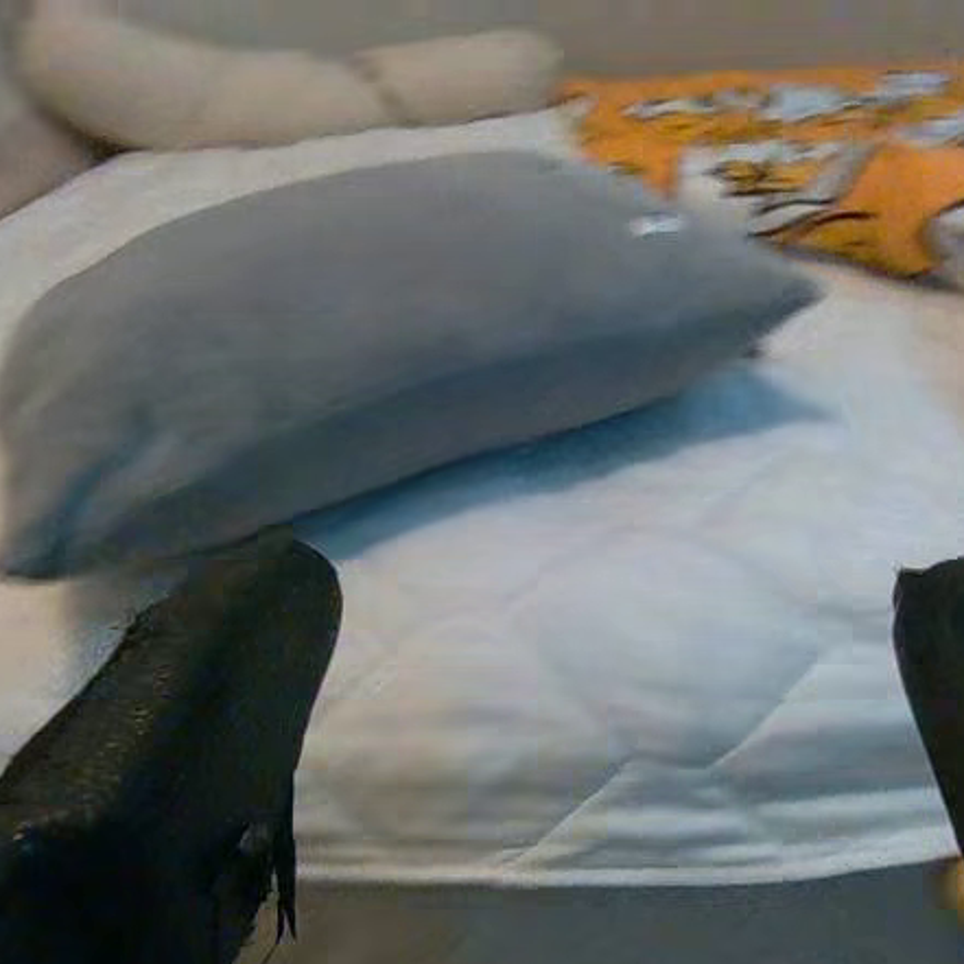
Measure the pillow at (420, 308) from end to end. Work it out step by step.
Actual size ~ 31.9 cm
Edges: (5, 447), (685, 220)
Size in the image = sqrt((685 - 5)**2 + (447 - 220)**2) = 717 px
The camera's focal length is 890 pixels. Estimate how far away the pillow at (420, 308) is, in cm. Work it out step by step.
Depth = focal length * actual size / size in the image = 890 * 31.9 / 717 = 39.6 cm
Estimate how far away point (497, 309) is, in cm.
39.2
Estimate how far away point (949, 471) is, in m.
0.44
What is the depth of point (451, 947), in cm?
41.1
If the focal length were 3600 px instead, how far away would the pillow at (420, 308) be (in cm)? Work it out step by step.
Depth = focal length * actual size / size in the image = 3600 * 31.9 / 717 = 160.2 cm
